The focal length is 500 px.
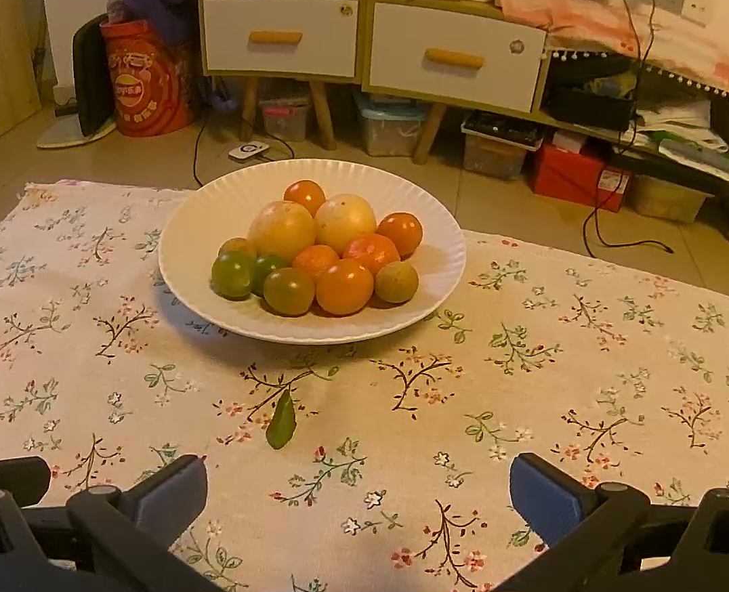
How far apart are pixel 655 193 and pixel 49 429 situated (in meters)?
1.263

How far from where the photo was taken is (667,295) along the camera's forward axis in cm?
38.3

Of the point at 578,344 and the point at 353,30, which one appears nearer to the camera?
the point at 578,344

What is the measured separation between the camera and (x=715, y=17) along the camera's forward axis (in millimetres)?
934

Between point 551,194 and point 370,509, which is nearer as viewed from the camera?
point 370,509

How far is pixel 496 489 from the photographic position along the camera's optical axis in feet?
0.807

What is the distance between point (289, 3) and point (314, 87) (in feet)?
0.715

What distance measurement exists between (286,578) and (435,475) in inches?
3.69

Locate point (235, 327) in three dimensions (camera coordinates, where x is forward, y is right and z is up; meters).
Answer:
(0.269, -0.070, -0.017)

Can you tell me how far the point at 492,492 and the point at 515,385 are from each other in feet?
0.255

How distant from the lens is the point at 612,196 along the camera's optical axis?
3.503 feet

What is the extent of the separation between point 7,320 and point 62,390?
0.095 meters

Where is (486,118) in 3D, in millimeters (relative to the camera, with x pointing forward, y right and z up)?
(1090, 279, 411)

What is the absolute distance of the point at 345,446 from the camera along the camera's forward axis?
261 millimetres

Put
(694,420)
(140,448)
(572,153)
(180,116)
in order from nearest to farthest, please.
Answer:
(140,448) < (694,420) < (572,153) < (180,116)

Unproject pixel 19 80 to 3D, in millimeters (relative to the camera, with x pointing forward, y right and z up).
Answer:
(1376, -1221, 808)

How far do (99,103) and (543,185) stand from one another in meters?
1.200

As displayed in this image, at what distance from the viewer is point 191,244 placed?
1.118ft

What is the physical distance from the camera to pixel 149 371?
29.7 cm

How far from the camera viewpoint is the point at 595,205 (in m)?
1.111

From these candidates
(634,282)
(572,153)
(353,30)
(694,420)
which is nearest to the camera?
(694,420)

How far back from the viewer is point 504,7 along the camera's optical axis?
0.893 meters

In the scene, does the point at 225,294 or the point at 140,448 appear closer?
the point at 140,448
